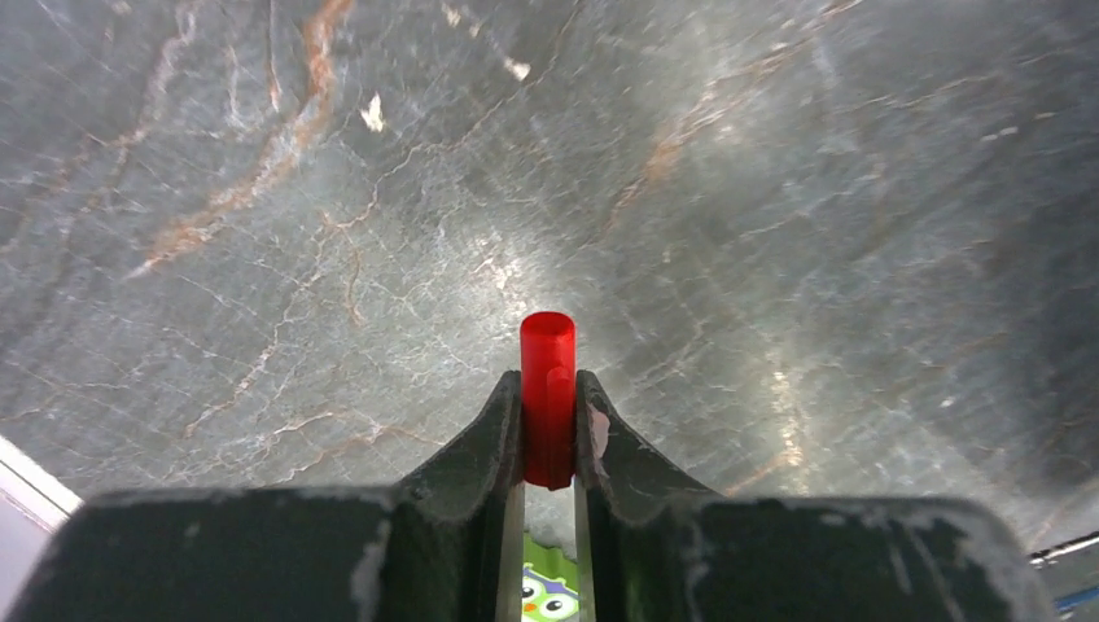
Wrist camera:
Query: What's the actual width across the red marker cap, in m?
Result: 0.011 m.
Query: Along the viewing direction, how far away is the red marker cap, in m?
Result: 0.104 m.
